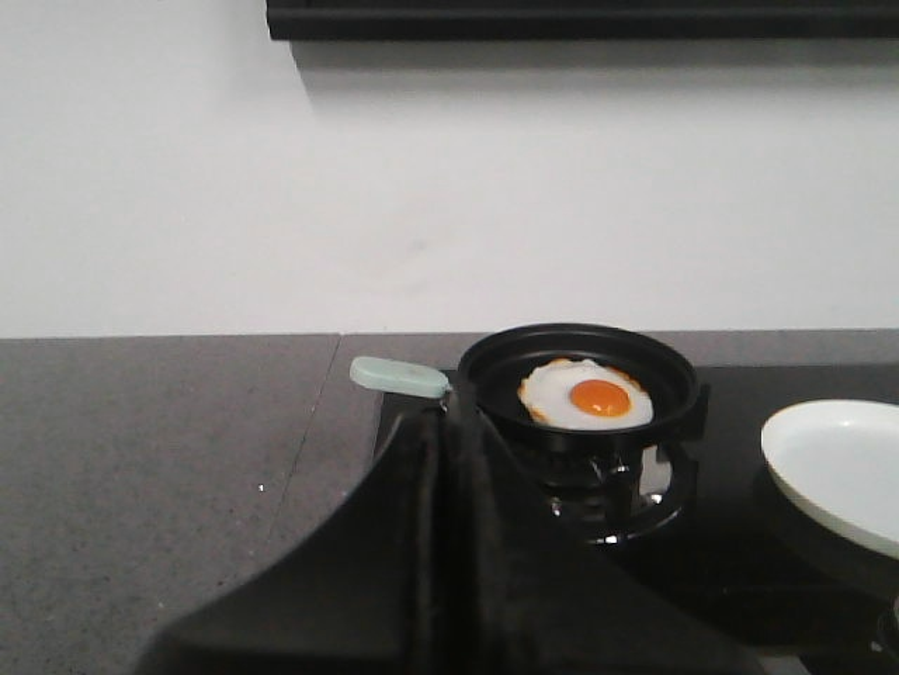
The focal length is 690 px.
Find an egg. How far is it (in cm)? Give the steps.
Location: (566, 394)
Endpoints: (519, 394), (646, 394)
Size in the image = 646 - 519 = 127 px
True size ~ 8.9 cm
Distance = focal length * true size / size in the image = 690 * 8.9 / 127 = 48.4 cm
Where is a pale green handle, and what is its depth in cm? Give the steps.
Location: (391, 376)
Endpoints: (350, 369), (448, 385)
Size in the image = sqrt((448 - 350)**2 + (385 - 369)**2) = 99 px
True size ~ 6.4 cm
Distance = focal length * true size / size in the image = 690 * 6.4 / 99 = 44.6 cm
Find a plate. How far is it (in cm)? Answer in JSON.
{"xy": [832, 450], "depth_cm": 52.7}
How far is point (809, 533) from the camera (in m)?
0.45
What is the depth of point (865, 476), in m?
0.50
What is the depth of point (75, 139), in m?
0.70
